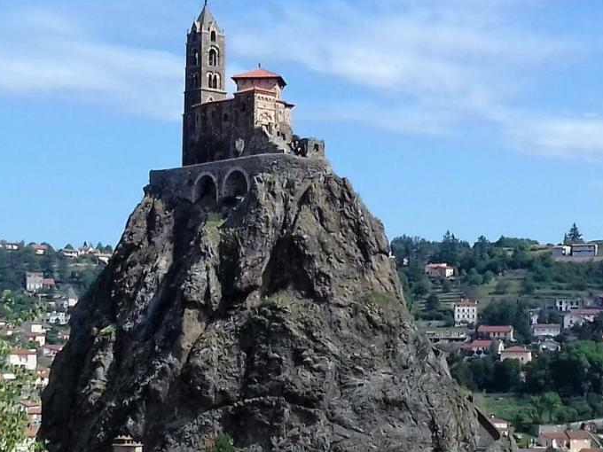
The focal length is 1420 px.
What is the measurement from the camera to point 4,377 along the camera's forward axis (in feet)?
59.0

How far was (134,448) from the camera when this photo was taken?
3420 cm

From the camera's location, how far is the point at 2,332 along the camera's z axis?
18.1 m

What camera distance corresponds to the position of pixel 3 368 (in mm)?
17172
